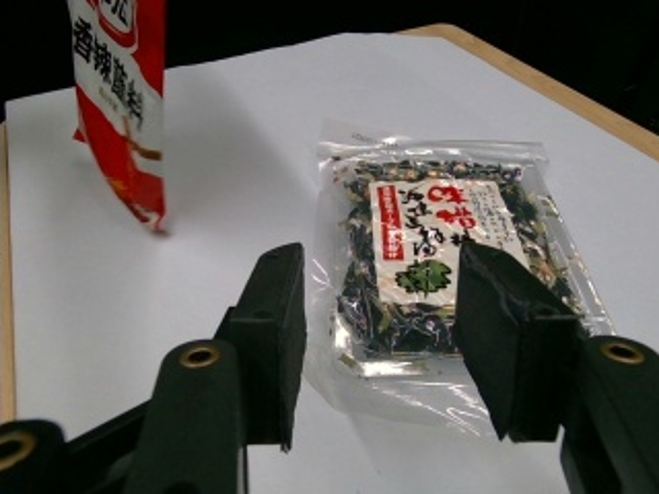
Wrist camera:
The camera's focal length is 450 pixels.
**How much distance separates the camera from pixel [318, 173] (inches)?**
Somewhere near 15 inches.

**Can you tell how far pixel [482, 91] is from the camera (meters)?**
Roughly 0.47 meters from the viewpoint.

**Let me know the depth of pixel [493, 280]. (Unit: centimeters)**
Somewhere near 8 centimeters.

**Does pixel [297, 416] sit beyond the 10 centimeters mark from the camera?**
yes

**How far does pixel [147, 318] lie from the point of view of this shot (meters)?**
I'd estimate 0.28 meters.

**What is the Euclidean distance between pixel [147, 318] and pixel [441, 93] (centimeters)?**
It comes to 36 centimeters.

